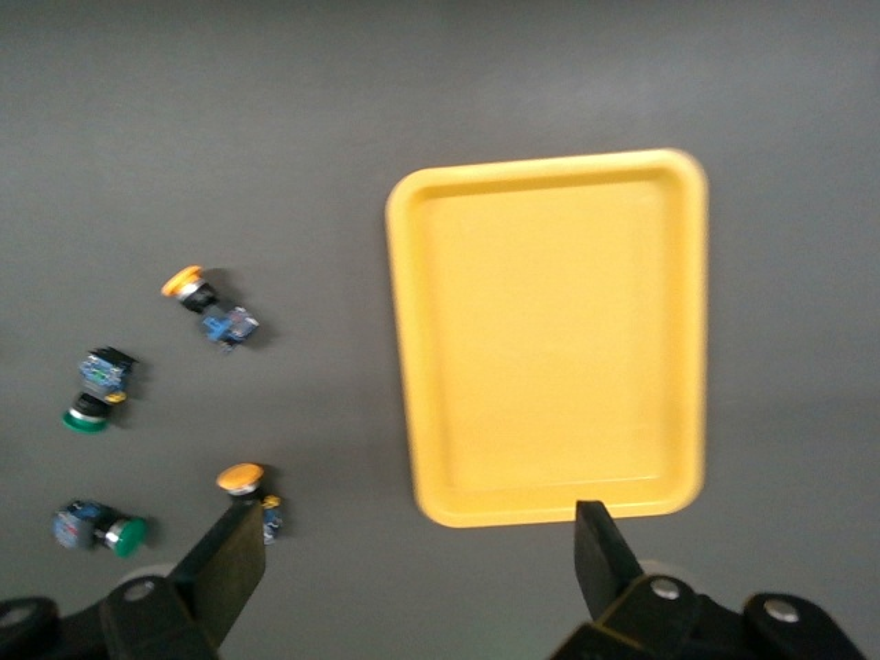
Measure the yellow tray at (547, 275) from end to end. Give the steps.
Actual size ≈ 33.1 cm
Edge pixels: (542, 159), (571, 518)
Size in the image = √((571 - 542)² + (518 - 159)²) = 360 px
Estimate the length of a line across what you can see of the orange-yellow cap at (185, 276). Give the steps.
Actual size ≈ 3.9 cm
Edge pixels: (164, 293), (199, 267)
Size in the image = √((199 - 164)² + (293 - 267)²) = 44 px
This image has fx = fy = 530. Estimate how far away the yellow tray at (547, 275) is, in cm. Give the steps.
Depth = focal length · actual size / size in the image = 530 · 33.1 / 360 = 48.7 cm
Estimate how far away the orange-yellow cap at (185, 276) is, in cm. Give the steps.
Depth = focal length · actual size / size in the image = 530 · 3.9 / 44 = 47.0 cm
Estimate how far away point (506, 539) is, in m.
0.549
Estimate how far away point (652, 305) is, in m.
0.488
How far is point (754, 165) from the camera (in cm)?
46.0
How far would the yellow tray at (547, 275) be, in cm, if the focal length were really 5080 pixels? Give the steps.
Depth = focal length · actual size / size in the image = 5080 · 33.1 / 360 = 467.1 cm
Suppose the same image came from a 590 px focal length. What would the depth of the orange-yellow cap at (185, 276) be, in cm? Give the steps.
Depth = focal length · actual size / size in the image = 590 · 3.9 / 44 = 52.3 cm
